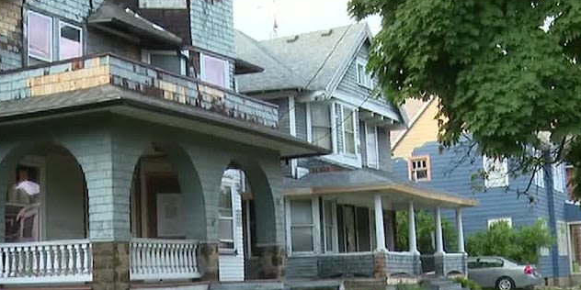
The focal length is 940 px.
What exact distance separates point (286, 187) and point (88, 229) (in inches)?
438

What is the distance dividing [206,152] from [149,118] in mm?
2284

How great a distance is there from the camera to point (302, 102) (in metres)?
28.5

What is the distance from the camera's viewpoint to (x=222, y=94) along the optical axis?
18271 millimetres

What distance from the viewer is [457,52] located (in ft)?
33.8

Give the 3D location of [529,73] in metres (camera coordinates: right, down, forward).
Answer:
(2.39, -0.71, 9.70)

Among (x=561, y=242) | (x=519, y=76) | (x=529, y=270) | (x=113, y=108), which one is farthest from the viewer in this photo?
(x=561, y=242)

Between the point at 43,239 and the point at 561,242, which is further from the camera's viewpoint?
the point at 561,242

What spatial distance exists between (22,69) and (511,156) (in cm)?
879

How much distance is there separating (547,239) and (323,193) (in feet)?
45.9

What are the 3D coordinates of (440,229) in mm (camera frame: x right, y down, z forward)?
(4924, 2807, 31610)

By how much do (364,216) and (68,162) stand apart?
1500 centimetres

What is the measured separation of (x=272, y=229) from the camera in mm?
20135

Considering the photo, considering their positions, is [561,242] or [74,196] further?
[561,242]

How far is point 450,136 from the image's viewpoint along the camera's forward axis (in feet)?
35.9

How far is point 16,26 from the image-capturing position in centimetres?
1741

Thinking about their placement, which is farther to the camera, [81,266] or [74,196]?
[74,196]

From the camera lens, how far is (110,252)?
14.8m

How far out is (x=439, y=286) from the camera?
28005mm

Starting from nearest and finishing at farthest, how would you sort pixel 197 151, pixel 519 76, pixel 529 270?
1. pixel 519 76
2. pixel 197 151
3. pixel 529 270

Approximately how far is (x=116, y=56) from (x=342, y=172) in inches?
554

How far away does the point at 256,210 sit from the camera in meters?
20.3

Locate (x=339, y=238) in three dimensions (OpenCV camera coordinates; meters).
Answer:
(1.53, 2.94, 29.87)
